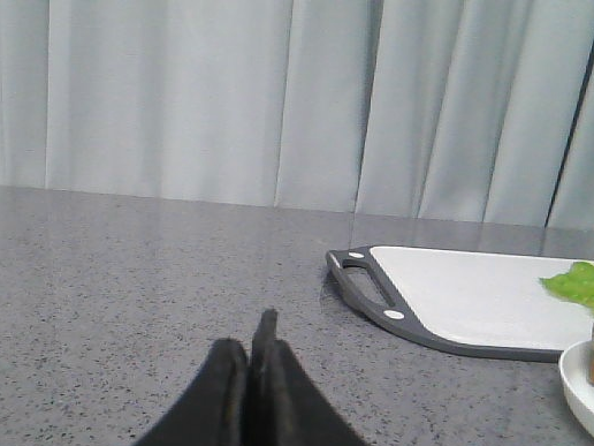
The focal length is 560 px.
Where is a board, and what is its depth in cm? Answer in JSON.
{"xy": [463, 294], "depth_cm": 49.5}
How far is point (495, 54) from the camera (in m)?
0.737
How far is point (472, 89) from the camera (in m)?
0.749
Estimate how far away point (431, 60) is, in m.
0.734
